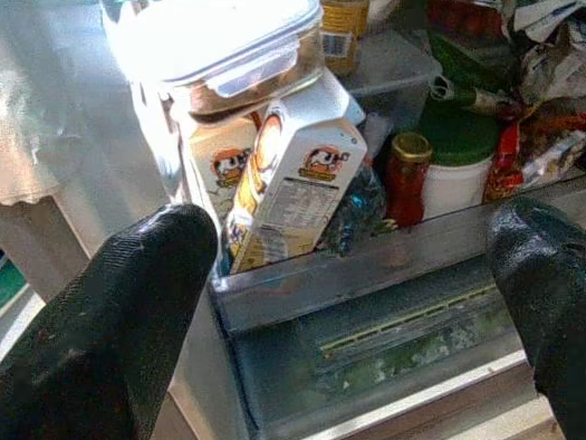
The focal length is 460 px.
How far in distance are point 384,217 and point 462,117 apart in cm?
12.4

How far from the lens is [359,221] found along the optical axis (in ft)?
1.360

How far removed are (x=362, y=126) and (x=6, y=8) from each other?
1.013 ft

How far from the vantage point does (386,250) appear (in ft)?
1.495

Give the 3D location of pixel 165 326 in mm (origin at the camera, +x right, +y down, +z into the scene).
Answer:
(-22, 18, 81)

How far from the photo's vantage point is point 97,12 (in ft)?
0.715

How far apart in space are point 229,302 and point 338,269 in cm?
10.9

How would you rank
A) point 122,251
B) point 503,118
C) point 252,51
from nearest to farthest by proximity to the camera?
point 122,251, point 252,51, point 503,118

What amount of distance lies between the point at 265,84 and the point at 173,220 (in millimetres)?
262

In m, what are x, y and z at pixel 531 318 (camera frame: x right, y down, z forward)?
(0.043, 0.018, 0.080)

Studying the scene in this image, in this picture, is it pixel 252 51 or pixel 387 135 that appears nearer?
pixel 252 51

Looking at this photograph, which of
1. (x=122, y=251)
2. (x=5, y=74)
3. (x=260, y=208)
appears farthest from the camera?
(x=260, y=208)

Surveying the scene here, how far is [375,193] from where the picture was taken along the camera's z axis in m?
0.411

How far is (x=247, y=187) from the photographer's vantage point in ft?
1.315

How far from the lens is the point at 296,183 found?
36.8 centimetres

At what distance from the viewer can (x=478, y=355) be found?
0.465 metres

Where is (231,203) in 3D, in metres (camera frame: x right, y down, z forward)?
(-0.059, -0.016, 0.449)

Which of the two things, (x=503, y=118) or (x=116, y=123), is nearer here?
(x=116, y=123)

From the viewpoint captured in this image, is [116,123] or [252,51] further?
[252,51]

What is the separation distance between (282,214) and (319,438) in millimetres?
208

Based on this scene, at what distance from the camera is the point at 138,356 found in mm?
70

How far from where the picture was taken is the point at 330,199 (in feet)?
1.271

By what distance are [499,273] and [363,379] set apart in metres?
0.393
